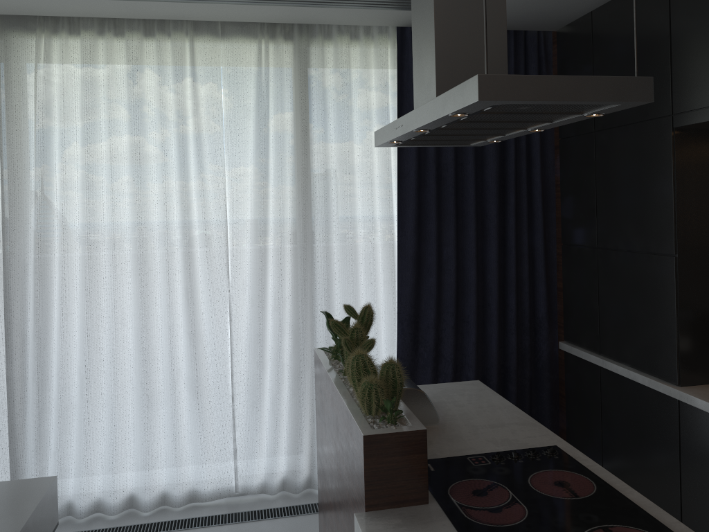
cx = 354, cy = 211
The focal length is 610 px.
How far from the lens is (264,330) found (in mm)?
3283

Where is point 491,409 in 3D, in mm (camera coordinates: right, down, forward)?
(537, 776, 2403)

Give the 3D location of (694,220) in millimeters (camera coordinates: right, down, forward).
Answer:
(1461, 40, 2627)

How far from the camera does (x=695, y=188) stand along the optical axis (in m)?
2.63

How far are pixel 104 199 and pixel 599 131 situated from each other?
258cm

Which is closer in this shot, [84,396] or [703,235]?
[703,235]

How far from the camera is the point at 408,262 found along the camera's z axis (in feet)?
11.1

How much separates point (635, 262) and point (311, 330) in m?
1.69

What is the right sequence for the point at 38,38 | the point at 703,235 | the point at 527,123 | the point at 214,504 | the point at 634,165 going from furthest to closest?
the point at 214,504 > the point at 38,38 > the point at 634,165 > the point at 703,235 > the point at 527,123

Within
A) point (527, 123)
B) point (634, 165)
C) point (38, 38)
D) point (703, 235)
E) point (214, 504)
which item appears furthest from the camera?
point (214, 504)

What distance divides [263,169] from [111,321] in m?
1.11

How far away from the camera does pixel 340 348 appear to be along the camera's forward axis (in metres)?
2.42

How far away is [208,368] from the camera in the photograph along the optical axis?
328 centimetres

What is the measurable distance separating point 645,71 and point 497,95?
1741 millimetres

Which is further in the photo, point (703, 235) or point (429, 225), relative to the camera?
point (429, 225)

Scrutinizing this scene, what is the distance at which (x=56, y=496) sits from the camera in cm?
248

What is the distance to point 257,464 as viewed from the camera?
329cm

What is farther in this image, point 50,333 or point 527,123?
point 50,333

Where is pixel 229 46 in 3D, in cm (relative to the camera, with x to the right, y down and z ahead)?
(-67, -89, 329)

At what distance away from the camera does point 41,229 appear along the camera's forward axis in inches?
120

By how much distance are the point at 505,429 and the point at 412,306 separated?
126cm

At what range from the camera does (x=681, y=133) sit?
2.61 meters

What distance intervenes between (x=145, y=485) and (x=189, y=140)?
5.94 feet
